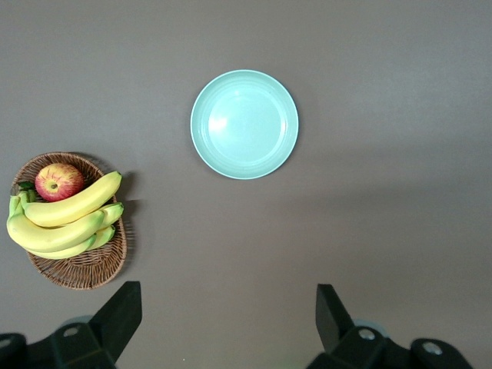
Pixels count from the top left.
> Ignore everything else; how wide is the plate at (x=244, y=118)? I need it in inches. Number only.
7.8
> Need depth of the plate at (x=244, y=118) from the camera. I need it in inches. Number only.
22.2
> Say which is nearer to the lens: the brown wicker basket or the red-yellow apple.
red-yellow apple
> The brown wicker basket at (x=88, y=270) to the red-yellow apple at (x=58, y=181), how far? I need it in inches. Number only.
8.0
